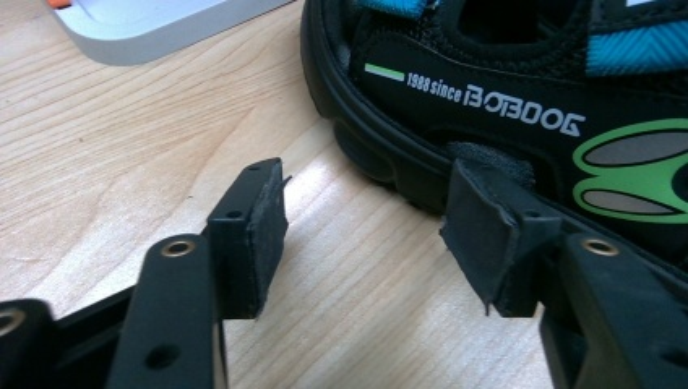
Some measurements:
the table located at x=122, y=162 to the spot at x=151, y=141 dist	1.2 cm
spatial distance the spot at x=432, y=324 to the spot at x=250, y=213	6.5 cm
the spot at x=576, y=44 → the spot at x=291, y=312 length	9.3 cm
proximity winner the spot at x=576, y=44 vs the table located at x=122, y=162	the spot at x=576, y=44
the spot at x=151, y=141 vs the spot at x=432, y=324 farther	the spot at x=151, y=141
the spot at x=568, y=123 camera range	7.3 cm
